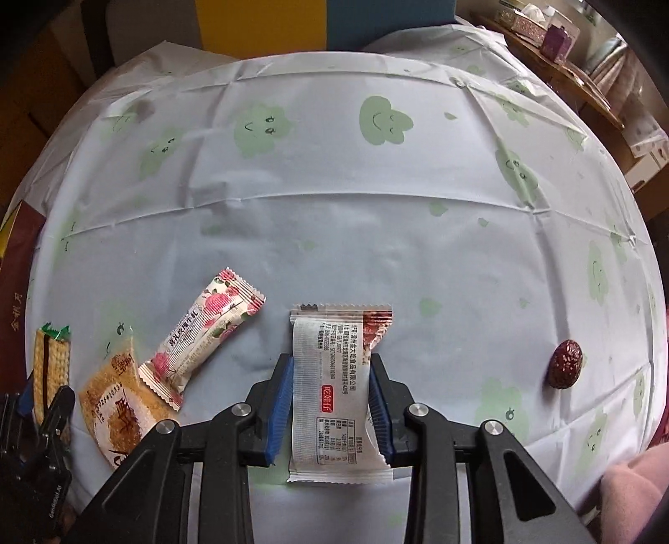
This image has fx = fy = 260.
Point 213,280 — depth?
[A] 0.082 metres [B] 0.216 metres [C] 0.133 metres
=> [C]
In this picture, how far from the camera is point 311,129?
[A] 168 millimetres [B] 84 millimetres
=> [A]
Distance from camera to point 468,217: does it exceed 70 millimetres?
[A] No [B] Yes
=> [B]
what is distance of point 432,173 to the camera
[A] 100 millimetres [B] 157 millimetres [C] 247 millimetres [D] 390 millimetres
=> [B]
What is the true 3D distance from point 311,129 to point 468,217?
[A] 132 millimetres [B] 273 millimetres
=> [A]
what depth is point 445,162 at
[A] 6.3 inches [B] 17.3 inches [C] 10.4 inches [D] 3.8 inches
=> [A]
